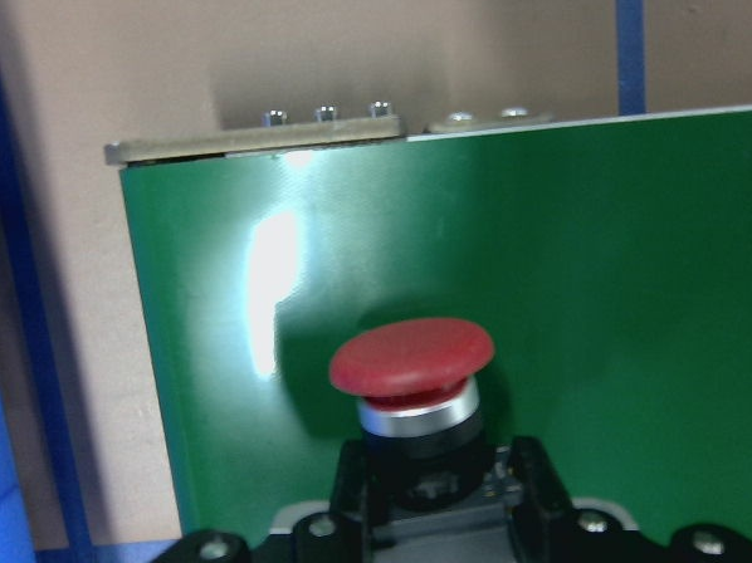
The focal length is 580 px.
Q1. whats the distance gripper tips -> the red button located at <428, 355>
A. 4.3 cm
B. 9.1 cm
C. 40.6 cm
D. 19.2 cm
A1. A.

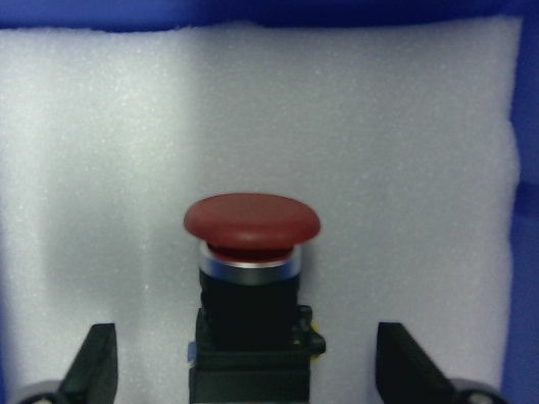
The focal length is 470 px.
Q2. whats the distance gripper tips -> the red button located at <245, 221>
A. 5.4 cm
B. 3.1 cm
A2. A.

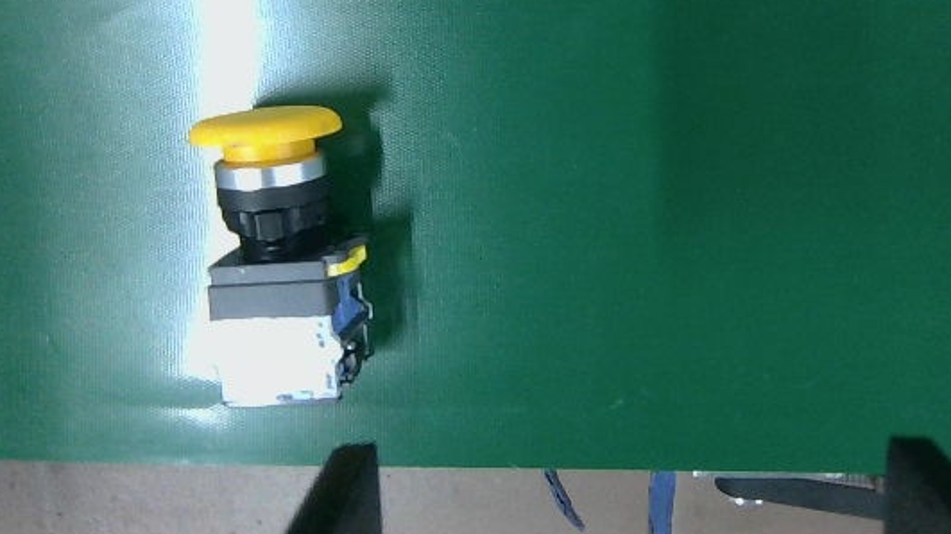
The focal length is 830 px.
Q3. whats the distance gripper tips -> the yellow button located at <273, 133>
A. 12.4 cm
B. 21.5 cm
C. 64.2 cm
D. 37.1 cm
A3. A.

